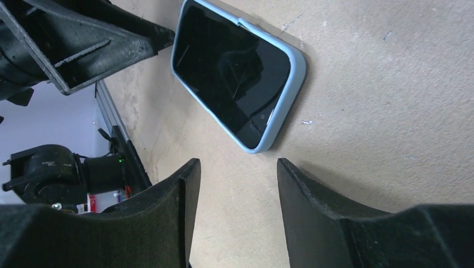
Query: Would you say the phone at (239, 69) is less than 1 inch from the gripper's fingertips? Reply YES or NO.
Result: NO
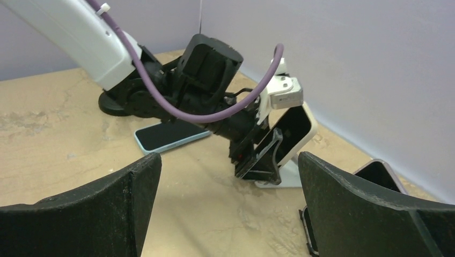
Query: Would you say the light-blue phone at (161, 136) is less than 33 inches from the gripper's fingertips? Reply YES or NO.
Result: YES
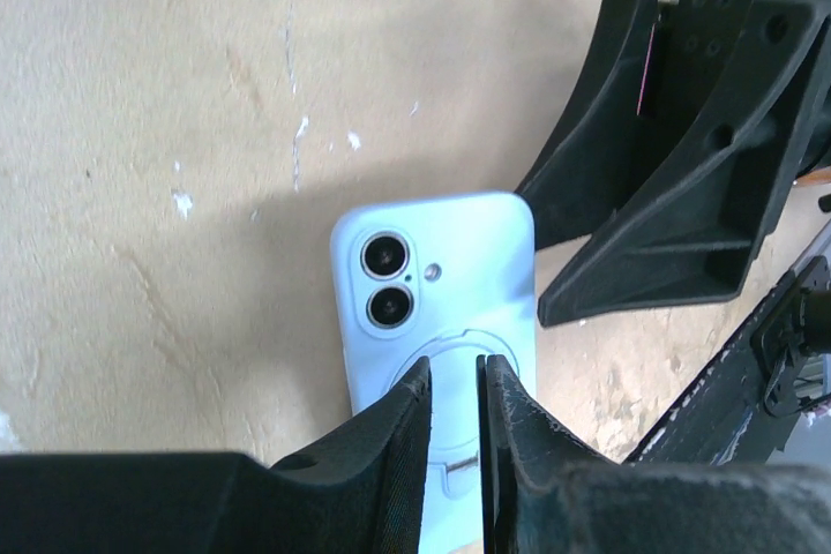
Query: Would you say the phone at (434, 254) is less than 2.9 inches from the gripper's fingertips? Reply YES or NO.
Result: YES
